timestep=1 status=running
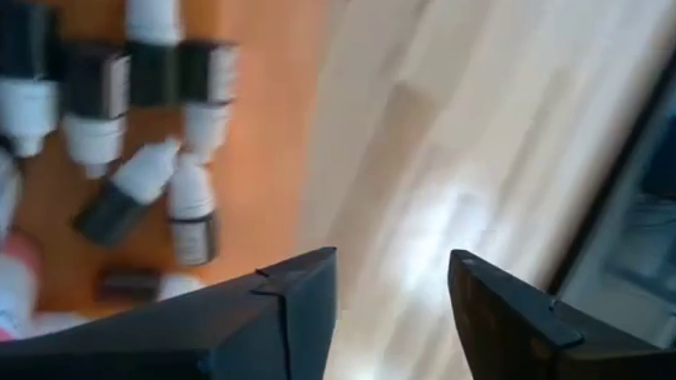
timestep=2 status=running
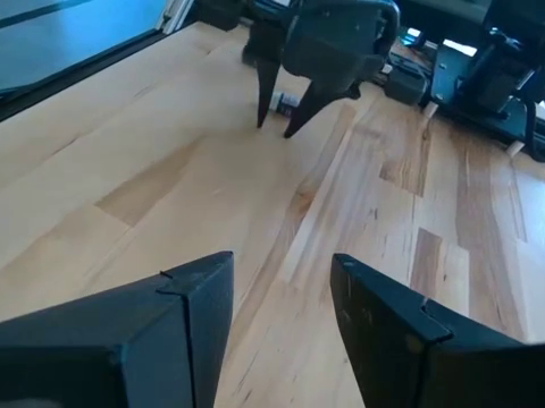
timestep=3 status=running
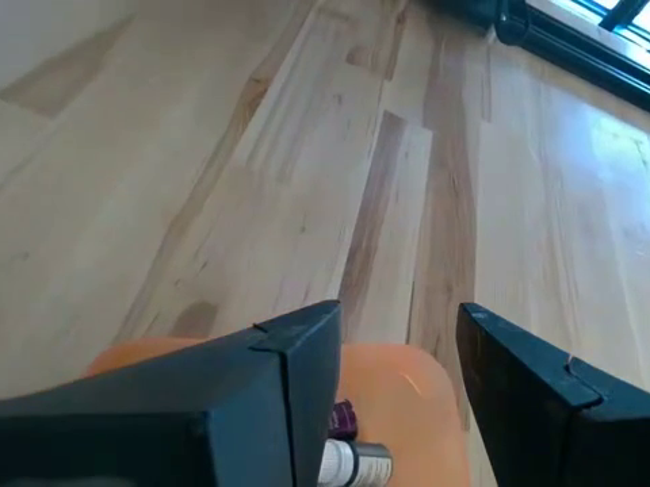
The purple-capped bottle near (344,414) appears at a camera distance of 20 centimetres.
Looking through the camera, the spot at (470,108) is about 39 centimetres away.
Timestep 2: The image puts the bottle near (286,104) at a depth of 36 centimetres.
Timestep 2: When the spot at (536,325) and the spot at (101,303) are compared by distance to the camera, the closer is the spot at (101,303).
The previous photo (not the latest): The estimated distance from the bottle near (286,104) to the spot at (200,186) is 14 centimetres.
